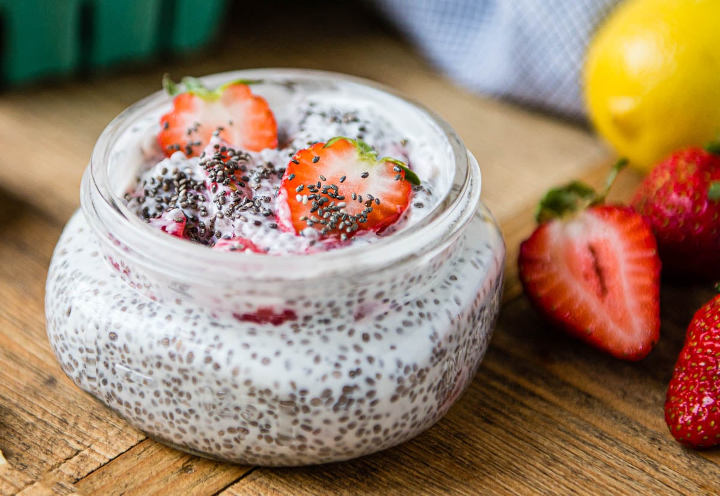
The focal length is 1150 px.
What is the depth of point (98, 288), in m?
0.246
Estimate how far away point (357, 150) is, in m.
0.253
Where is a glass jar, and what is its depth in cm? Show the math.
Pixel: (276, 310)
Endpoints: (49, 313), (499, 303)
Size in the image = sqrt((499 - 49)^2 + (313 - 303)^2) = 450 px
True size: about 9.3 cm
Distance = focal length * true size / size in the image = 1150 * 9.3 / 450 = 23.8 cm
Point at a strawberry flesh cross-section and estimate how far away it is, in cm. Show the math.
Pixel: (343, 190)
Endpoints: (278, 196), (418, 183)
Size in the image = sqrt((418 - 278)^2 + (196 - 183)^2) = 141 px
True size: about 3.0 cm
Distance = focal length * true size / size in the image = 1150 * 3.0 / 141 = 24.5 cm
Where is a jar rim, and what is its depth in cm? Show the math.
Pixel: (288, 264)
Endpoints: (83, 207), (475, 207)
Size in the image = 475 - 83 = 392 px
True size: about 8.0 cm
Distance = focal length * true size / size in the image = 1150 * 8.0 / 392 = 23.5 cm
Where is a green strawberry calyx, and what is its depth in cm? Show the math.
Pixel: (199, 86)
Endpoints: (162, 87), (261, 81)
Size in the image = sqrt((261 - 162)^2 + (87 - 81)^2) = 99 px
True size: about 2.4 cm
Distance = focal length * true size / size in the image = 1150 * 2.4 / 99 = 27.9 cm
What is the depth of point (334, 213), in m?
0.243
